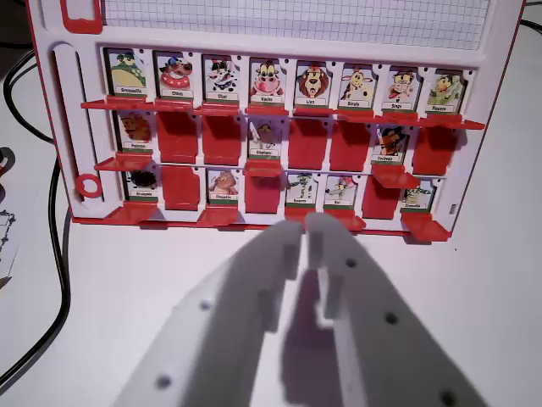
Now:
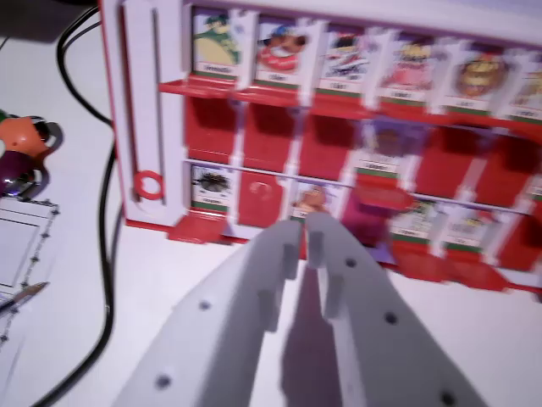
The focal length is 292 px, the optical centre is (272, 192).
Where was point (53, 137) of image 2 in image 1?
[6, 159]
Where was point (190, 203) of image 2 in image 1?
[125, 197]
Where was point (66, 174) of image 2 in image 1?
[19, 188]
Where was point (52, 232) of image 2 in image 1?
[9, 236]
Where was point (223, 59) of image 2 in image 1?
[135, 83]
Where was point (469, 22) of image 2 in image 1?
[296, 46]
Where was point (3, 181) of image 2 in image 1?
out of view
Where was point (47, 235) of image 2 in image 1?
[6, 239]
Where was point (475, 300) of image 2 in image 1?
hidden
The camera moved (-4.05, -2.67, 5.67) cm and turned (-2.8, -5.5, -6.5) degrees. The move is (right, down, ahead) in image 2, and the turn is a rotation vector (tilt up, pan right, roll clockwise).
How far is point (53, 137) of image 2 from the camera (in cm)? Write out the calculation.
Same point in image 1: (6, 159)
Lens distortion: small
Corrected for the turn = (6, 159) rotated by (2.8, 5.5, 6.5) degrees = (57, 121)
Disparity in y = 121 - 137 = -16 px
Pixels from centre = 121 - 192 = -71 px
Depth = (focal length × move down - pixels from centre × move ahead) / disparity = (292 × (-2.67) - (-71) × 5.67) / (-16) = (-779.64 - (-402.57)) / (-16) = -377.07 / (-16) = 23.6 cm
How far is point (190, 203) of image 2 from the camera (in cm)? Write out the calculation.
Same point in image 1: (125, 197)
Lens distortion: small
Corrected for the turn = (125, 197) rotated by (2.8, 5.5, 6.5) degrees = (160, 168)
Disparity in y = 168 - 203 = -35 px
Pixels from centre = 168 - 192 = -24 px
Depth = (focal length × move down - pixels from centre × move ahead) / disparity = (292 × (-2.67) - (-24) × 5.67) / (-35) = (-779.64 - (-136.08)) / (-35) = -643.56 / (-35) = 18.4 cm
